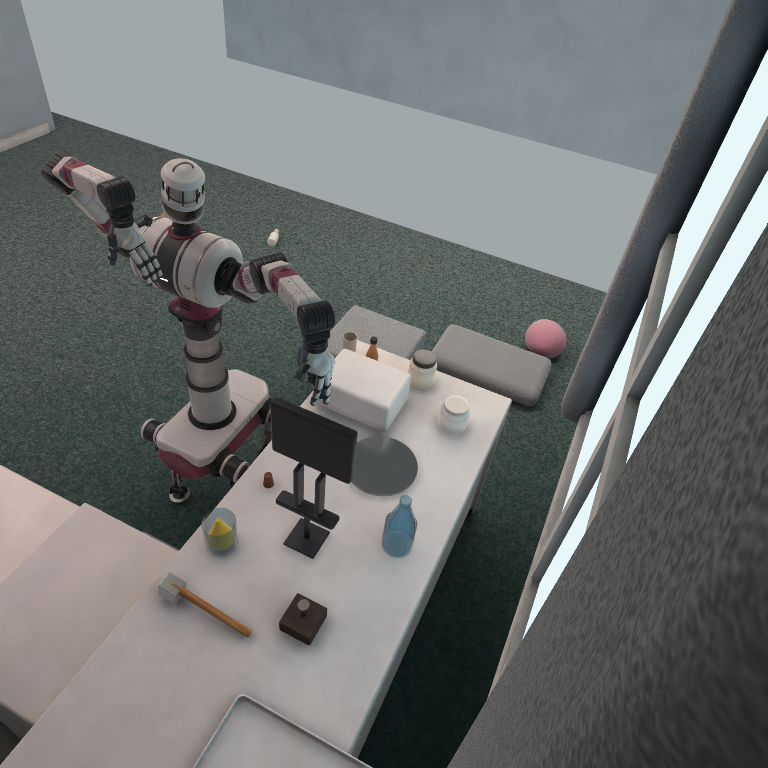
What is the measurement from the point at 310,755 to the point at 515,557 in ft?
5.159

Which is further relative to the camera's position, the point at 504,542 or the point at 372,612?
the point at 504,542

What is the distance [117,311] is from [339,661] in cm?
293.7

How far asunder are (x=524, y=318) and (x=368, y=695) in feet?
10.044

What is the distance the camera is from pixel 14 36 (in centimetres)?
496.7

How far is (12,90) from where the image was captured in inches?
201.38

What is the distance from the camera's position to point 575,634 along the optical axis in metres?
0.311

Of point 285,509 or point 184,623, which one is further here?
point 285,509

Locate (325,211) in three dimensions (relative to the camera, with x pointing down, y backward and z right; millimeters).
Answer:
(-1412, -5010, -479)

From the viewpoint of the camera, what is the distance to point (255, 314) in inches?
155.94

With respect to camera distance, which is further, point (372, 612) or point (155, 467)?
point (155, 467)

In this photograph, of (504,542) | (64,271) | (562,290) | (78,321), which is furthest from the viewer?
(562,290)

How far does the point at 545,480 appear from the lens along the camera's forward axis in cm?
320.3

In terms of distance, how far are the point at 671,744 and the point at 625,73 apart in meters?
6.754

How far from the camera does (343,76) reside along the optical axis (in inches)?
275.58

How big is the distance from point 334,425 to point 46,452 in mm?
2143

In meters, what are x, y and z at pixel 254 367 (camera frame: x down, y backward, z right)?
(-0.097, -3.604, -0.763)

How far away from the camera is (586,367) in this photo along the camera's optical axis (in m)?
2.122

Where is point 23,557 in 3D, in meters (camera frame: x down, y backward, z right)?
(0.675, -2.380, -1.402)

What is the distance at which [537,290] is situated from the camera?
4.477 m

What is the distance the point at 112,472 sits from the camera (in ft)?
9.771

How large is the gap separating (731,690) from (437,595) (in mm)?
2676

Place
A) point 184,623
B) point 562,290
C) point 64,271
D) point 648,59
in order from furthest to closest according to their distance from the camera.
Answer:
point 648,59, point 562,290, point 64,271, point 184,623
